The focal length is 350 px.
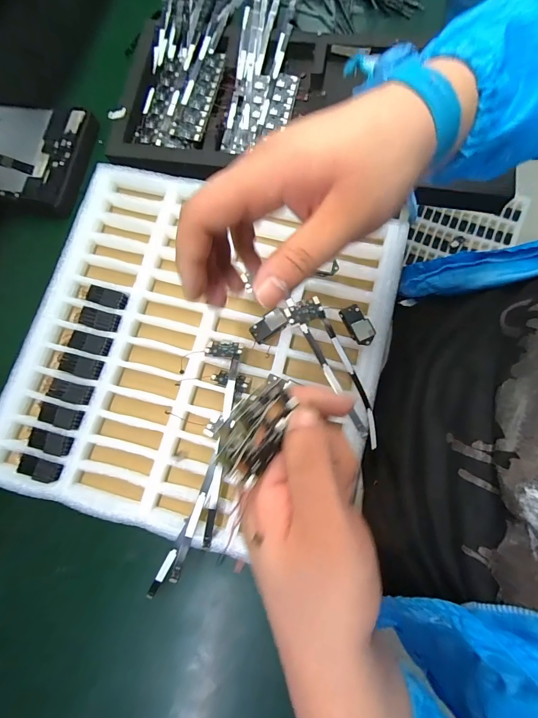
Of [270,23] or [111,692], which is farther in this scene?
[270,23]

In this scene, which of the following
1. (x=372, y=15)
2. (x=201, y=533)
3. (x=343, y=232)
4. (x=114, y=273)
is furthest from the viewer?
(x=372, y=15)

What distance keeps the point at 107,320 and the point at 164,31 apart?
409 millimetres

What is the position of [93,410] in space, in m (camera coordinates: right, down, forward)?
(-0.167, 0.049, 0.335)

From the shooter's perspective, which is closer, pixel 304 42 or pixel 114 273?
pixel 114 273

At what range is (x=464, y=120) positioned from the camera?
18.6cm

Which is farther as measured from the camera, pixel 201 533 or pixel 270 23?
pixel 270 23

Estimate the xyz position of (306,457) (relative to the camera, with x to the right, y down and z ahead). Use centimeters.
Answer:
(1.7, 4.4, 15.6)

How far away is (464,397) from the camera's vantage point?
0.264 m

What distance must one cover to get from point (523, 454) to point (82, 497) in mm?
344

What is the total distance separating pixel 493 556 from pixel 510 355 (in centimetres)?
12.7

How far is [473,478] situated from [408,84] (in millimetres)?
238

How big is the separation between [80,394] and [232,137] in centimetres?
35.9

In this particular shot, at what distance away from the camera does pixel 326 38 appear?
0.459 metres

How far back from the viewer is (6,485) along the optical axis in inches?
12.64

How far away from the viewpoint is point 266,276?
176 millimetres

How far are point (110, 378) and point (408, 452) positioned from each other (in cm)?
29.2

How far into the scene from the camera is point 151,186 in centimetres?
38.4

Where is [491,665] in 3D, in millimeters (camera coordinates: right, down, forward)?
(123, 170, 195)

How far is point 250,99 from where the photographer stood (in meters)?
0.454

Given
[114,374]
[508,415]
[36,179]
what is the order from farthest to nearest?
1. [36,179]
2. [114,374]
3. [508,415]

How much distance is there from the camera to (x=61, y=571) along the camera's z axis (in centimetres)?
35.8

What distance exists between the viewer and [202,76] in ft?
1.477
